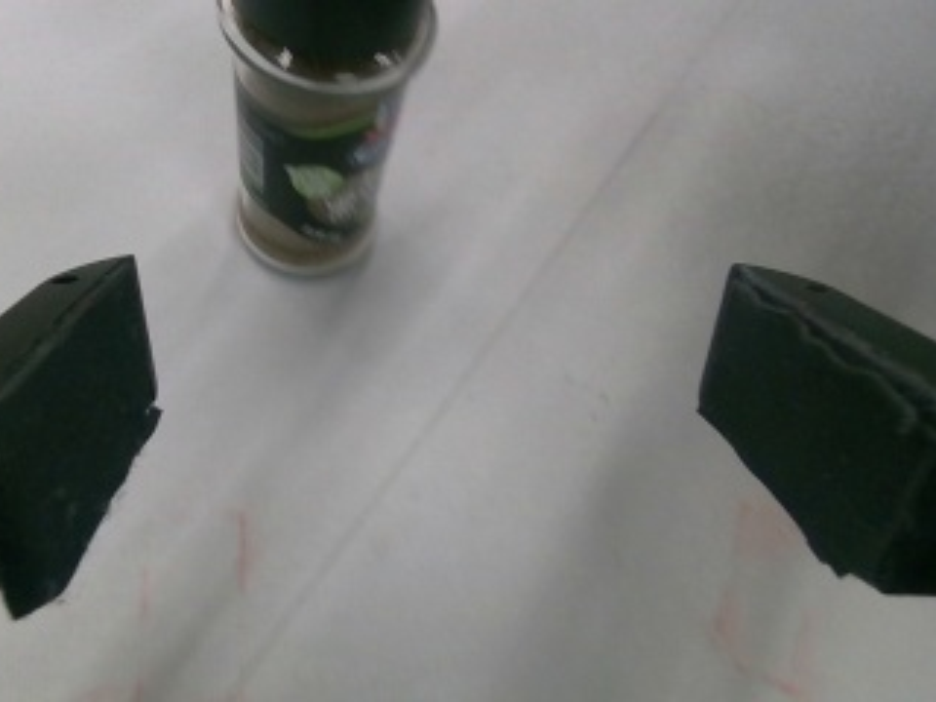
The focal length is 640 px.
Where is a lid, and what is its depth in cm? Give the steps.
Location: (334, 33)
Endpoints: (253, 32), (416, 32)
Apparent size = 416 - 253 = 163 px
Real size ~ 3.0 cm
Depth = focal length * real size / apparent size = 640 * 3.0 / 163 = 11.8 cm
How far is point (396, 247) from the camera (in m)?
0.193
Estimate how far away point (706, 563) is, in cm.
17.1
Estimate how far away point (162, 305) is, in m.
0.174
